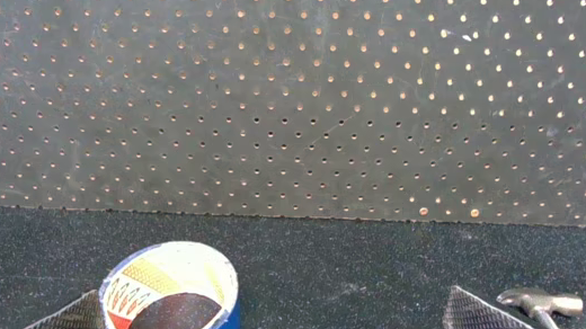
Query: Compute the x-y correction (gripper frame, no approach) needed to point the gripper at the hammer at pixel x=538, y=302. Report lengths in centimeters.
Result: right: 19.3cm / down: 13.4cm
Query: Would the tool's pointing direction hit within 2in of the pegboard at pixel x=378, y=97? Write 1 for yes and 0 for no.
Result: 0
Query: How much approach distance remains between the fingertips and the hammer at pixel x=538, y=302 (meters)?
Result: 0.126m
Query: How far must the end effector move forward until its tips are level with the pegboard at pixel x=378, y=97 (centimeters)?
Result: 24.5cm
